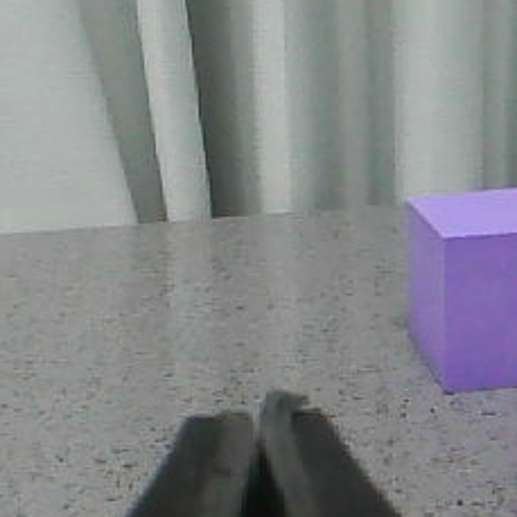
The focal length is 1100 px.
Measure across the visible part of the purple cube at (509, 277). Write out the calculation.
True span ≈ 7.7 cm
Edge pixels: (508, 190), (512, 385)
Apparent span = √((512 − 508)² + (385 − 190)²) = 195 px
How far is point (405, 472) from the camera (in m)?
0.35
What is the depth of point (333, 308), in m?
0.50
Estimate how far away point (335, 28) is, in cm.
67.9
